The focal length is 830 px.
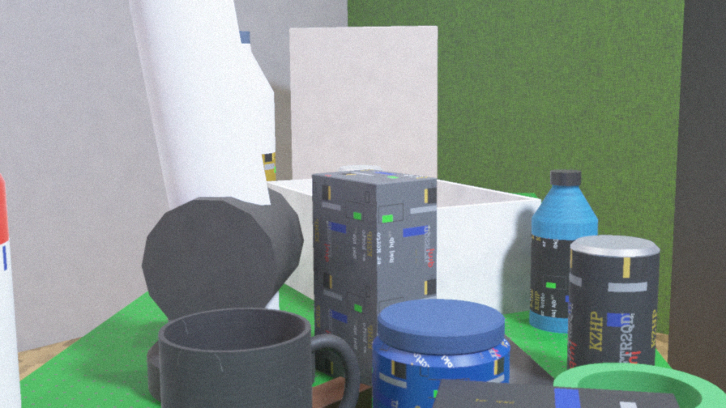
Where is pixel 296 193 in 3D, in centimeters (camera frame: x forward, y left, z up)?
(96.8, 7.8, 1.3)

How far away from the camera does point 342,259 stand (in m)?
0.666

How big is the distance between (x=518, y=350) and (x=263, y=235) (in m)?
0.270

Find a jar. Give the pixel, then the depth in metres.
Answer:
(435, 350), 0.502 metres

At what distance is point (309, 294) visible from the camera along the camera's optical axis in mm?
953

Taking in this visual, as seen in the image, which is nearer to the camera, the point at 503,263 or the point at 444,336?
the point at 444,336

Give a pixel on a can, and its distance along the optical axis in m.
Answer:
(612, 300), 0.612 m

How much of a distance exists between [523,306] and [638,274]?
290 millimetres

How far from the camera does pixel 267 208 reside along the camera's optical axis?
64.9 centimetres

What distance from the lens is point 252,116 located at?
648 mm

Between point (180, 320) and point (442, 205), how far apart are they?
1.899 ft

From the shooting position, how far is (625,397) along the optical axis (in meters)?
0.455

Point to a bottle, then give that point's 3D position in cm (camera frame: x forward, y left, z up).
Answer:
[553,248], at (80.5, -18.5, -4.4)

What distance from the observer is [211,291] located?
2.016 feet

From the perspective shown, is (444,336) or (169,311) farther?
(169,311)

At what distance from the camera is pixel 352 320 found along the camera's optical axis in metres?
0.662

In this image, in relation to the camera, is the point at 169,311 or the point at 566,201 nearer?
the point at 169,311

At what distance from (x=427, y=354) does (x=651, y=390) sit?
17.3 centimetres

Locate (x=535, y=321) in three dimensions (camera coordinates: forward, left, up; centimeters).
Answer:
(83.0, -17.3, -11.8)

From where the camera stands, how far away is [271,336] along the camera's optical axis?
539mm

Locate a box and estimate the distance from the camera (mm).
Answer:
[369, 255], 636 mm
